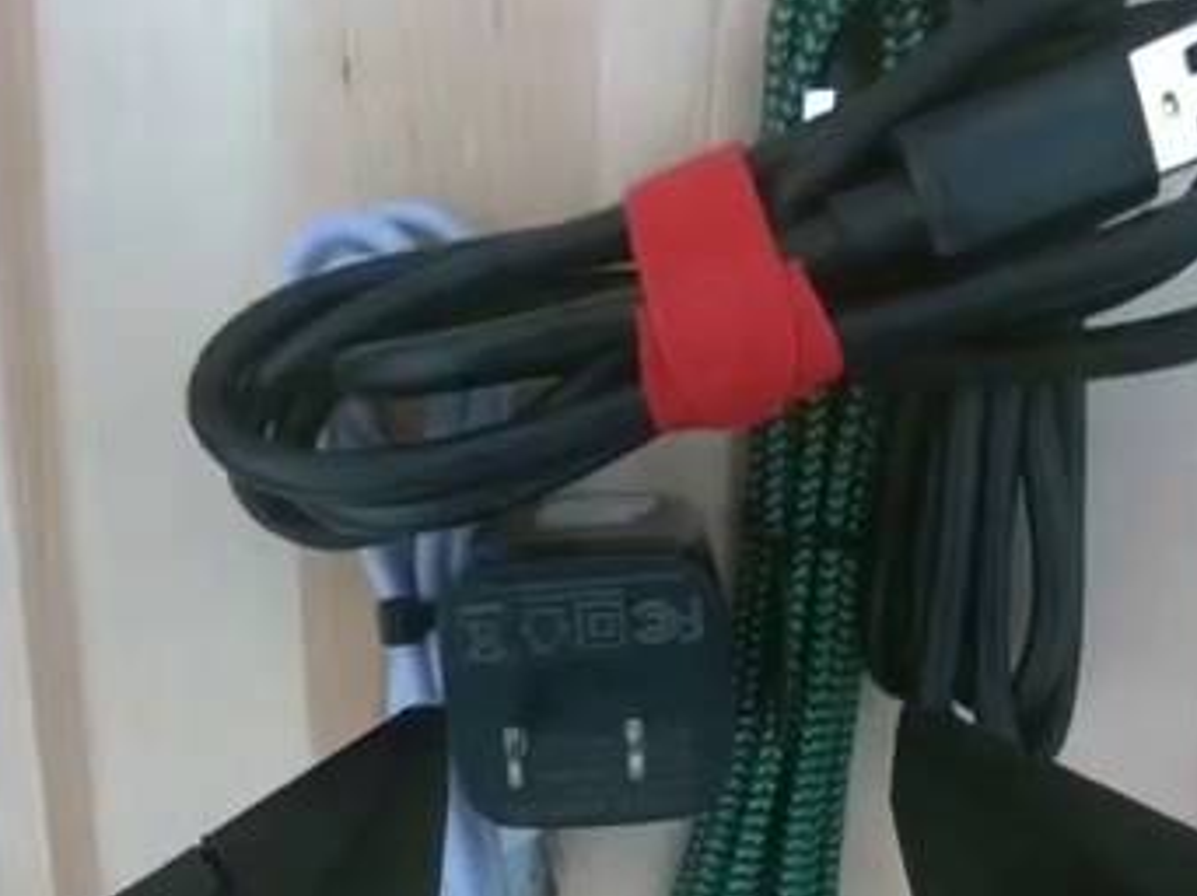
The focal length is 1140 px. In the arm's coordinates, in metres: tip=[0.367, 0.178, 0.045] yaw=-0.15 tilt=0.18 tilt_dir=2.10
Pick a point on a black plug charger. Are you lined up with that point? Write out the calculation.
Black plug charger: pixel (582, 673)
Where the gripper would land: (679, 700)
Gap right in the picture ≈ -0.011 m
Gap up in the picture ≈ 0.003 m
Picture right, in the arm's axes = (cos(yaw), sin(yaw)) = (cos(-0.15), sin(-0.15)) = (0.989, -0.149)
Picture up, in the arm's axes = (-sin(yaw), cos(yaw)) = (0.149, 0.989)
Move = gap right × picture right + gap up × picture up = -0.011 × (0.989, -0.149) + 0.003 × (0.149, 0.989) = (-0.010, 0.005) m
Target = tip + move = (0.367, 0.178) + (-0.010, 0.005) = (0.357, 0.183) m
Distance to move = √((-0.010)² + 0.005²) = 0.011 m
Lined up (within 0.02 m)? 0.011 < 0.02, so yes
